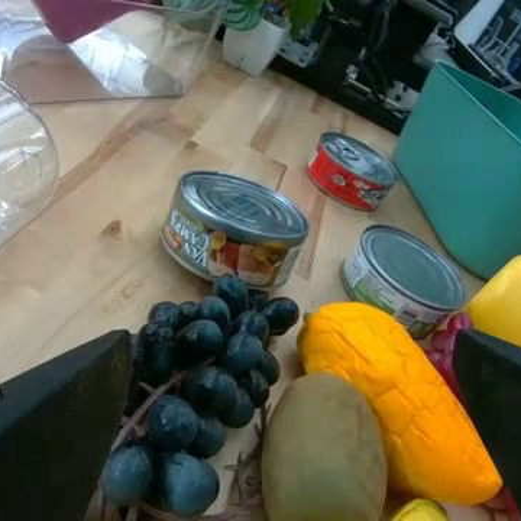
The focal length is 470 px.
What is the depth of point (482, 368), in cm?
9.6
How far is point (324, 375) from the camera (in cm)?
21.0
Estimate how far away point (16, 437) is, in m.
0.063
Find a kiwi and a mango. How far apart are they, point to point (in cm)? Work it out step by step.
Kiwi: pixel (326, 447), depth ≈ 17.4 cm
Mango: pixel (395, 391), depth ≈ 21.1 cm
Difference across the image ≈ 3.9 cm
Depth difference = 21.1 - 17.4 = 3.7 cm
Distance = √(difference across the image² + depth difference²) = √(3.9² + 3.7²) = 5.4 cm
